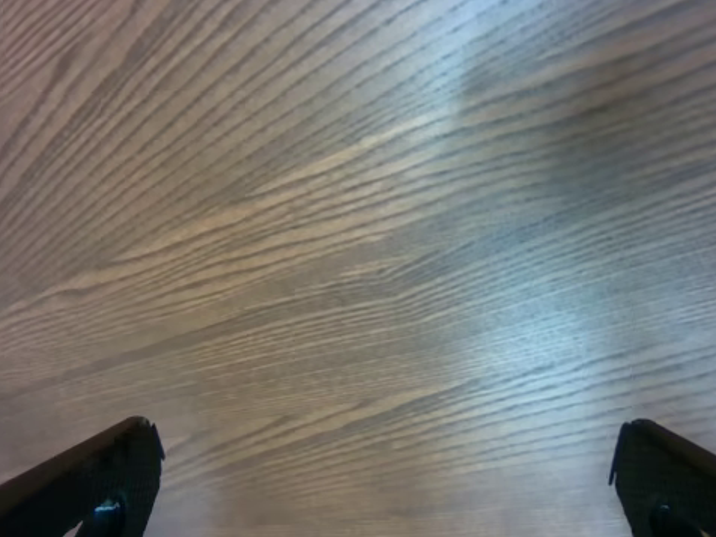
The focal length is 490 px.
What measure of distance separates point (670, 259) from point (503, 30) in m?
0.138

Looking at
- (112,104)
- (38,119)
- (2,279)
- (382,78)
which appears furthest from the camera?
(2,279)

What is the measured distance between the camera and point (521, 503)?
34.5 centimetres

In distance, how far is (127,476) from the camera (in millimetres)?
86

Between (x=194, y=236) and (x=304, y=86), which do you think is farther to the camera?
(x=194, y=236)

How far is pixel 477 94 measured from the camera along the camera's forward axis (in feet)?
0.753

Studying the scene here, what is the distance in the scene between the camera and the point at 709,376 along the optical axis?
25.4cm

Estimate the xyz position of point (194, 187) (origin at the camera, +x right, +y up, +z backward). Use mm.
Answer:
(-102, 51, -312)

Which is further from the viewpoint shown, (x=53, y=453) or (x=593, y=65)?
(x=53, y=453)

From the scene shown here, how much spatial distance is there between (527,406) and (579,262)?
107 millimetres

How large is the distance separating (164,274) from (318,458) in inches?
7.36

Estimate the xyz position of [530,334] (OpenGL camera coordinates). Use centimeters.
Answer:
(10.1, -3.9, -27.9)

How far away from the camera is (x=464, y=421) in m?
0.327

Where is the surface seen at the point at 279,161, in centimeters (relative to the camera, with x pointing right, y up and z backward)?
(-4.5, 6.1, -28.4)

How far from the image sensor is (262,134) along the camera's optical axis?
0.279 metres

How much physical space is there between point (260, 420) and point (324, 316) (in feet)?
0.422

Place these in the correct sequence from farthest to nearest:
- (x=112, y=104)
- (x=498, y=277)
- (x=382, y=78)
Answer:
(x=112, y=104), (x=498, y=277), (x=382, y=78)

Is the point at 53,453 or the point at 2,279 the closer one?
the point at 2,279

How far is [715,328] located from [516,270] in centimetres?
10.5

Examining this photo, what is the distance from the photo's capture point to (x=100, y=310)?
15.80 inches

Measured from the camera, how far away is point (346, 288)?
1.011 feet

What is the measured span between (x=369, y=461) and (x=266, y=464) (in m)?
0.100

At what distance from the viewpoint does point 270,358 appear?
0.361 meters
